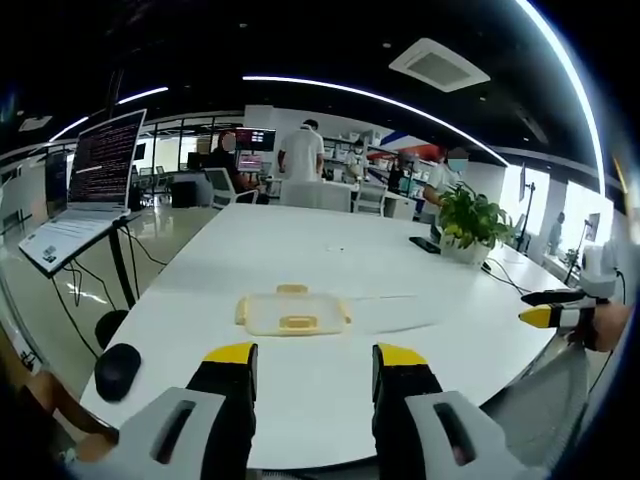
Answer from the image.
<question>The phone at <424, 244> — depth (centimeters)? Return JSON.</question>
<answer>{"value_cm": 87.0}</answer>
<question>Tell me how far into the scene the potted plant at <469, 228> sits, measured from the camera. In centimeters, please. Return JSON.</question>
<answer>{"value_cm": 69.4}</answer>
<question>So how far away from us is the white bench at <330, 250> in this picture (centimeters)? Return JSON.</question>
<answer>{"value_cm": 68.3}</answer>
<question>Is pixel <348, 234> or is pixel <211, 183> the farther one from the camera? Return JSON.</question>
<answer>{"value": "pixel <211, 183>"}</answer>
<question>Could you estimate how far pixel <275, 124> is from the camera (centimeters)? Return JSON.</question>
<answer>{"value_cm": 511.8}</answer>
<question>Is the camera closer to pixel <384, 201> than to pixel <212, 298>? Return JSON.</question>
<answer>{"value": false}</answer>
